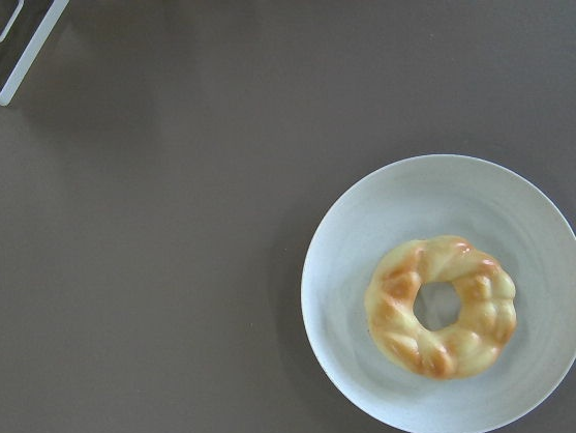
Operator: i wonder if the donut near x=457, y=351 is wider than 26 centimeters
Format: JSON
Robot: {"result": false}
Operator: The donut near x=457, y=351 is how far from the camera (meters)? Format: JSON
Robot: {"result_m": 0.337}
